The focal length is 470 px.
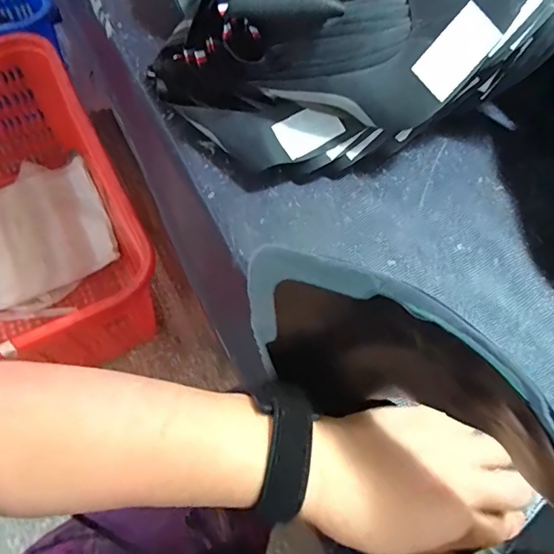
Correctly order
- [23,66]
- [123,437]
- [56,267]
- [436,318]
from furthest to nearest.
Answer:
[56,267] > [23,66] > [123,437] > [436,318]

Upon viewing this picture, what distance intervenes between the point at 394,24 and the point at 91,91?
4.089 ft

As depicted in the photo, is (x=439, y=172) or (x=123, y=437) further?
(x=439, y=172)

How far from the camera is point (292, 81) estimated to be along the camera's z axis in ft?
1.055

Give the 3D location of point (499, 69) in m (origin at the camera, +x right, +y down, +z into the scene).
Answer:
(0.159, -0.149, 0.336)

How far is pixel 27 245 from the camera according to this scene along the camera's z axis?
1.142 metres

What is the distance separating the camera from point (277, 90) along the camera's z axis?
1.074ft

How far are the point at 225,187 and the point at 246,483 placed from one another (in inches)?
8.45

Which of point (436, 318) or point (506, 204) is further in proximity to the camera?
point (506, 204)

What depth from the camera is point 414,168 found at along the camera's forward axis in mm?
378

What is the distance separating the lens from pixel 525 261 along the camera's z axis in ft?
1.153

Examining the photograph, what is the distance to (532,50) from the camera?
0.321 metres

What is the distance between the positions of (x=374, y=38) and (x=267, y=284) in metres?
0.201

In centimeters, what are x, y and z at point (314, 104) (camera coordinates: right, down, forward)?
(2.7, -12.4, 33.2)

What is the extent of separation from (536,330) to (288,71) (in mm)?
246

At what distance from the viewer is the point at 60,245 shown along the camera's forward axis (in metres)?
1.133

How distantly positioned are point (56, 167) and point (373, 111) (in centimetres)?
115.7

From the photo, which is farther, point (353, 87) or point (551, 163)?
point (551, 163)

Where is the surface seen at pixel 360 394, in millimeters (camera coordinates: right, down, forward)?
(45, 62, 261)

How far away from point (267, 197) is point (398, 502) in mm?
220

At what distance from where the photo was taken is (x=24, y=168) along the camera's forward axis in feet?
4.037

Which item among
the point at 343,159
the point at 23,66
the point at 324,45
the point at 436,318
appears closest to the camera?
the point at 436,318

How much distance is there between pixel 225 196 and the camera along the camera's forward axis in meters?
0.358
